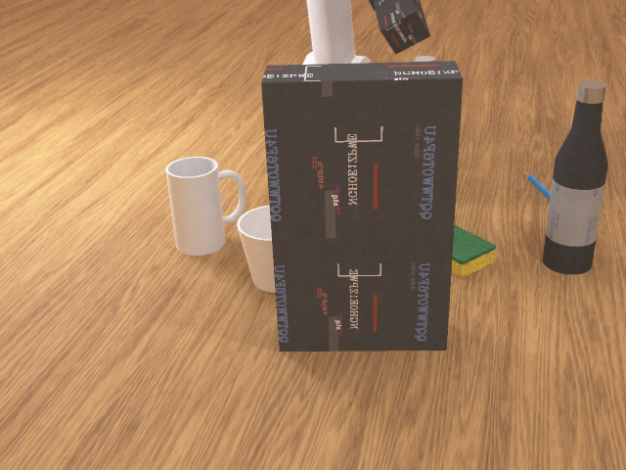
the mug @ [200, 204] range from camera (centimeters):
100.5
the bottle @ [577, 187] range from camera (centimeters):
91.3
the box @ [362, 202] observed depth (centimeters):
76.2
